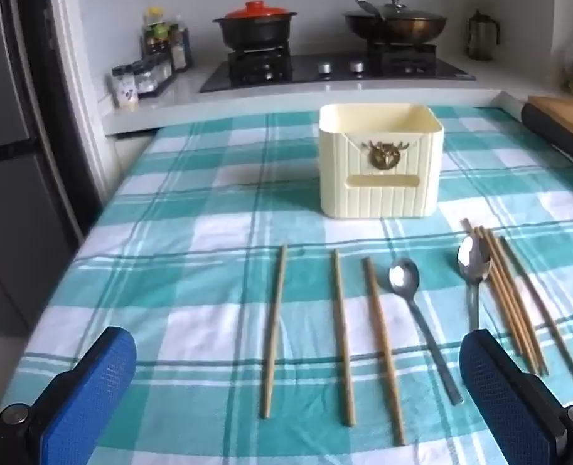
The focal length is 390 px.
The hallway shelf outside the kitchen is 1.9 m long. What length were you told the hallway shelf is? The hallway shelf is 1.9 m long.
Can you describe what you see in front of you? I see a table with a teal and white checked cloth, with chopsticks, spoons and a cream-coloured container on it, and a stove with cookware behind.
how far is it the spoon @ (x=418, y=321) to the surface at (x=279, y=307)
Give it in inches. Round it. 6
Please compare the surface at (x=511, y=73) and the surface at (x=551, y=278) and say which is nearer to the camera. surface at (x=551, y=278)
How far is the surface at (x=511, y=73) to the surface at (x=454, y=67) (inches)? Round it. 8
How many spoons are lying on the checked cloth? Two spoons
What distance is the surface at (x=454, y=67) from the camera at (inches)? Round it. 41
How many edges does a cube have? Twelve edges
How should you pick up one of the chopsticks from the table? Close your fingers gently across its thin shaft near the middle, then lift it straight up.
